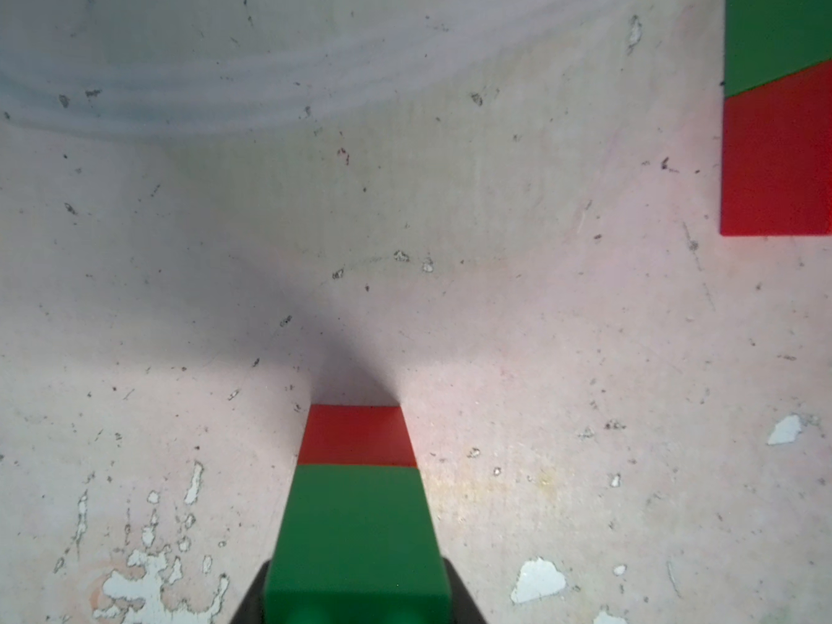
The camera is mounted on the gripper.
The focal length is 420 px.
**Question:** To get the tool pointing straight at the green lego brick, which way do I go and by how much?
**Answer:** Right 0.0 cm, up 1.9 cm

